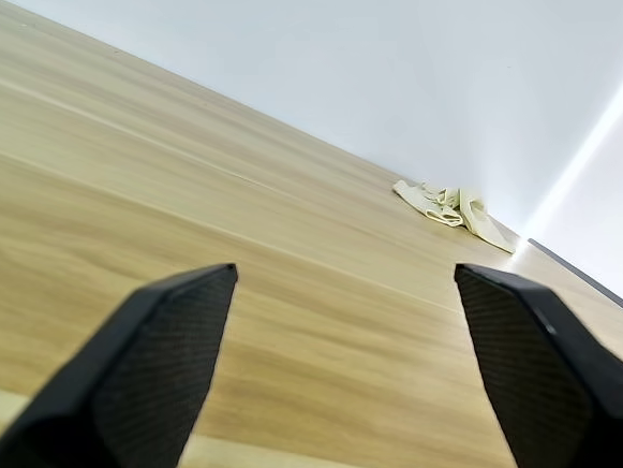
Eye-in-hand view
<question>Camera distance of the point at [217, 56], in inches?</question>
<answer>23.1 inches</answer>
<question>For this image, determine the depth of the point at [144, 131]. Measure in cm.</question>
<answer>34.4 centimetres</answer>
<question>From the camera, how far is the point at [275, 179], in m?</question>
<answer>0.388 metres</answer>
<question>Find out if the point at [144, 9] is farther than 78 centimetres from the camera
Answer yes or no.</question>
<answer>no</answer>
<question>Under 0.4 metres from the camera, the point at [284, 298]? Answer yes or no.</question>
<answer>yes</answer>
